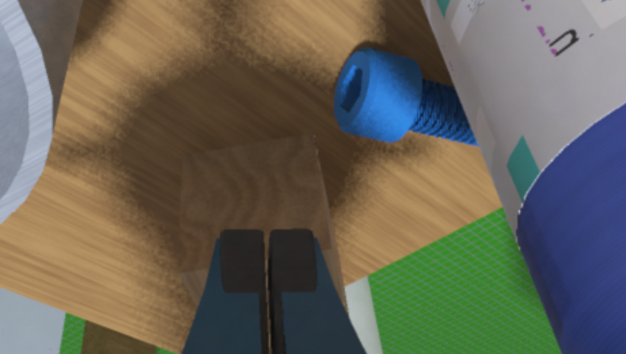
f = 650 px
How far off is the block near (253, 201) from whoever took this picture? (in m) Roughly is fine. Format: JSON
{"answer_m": 0.20}
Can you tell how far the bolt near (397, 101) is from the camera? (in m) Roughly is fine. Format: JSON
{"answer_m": 0.18}
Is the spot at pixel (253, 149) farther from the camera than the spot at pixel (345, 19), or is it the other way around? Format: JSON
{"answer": "spot at pixel (253, 149)"}
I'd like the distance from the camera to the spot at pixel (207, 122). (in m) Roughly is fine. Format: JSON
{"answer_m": 0.20}
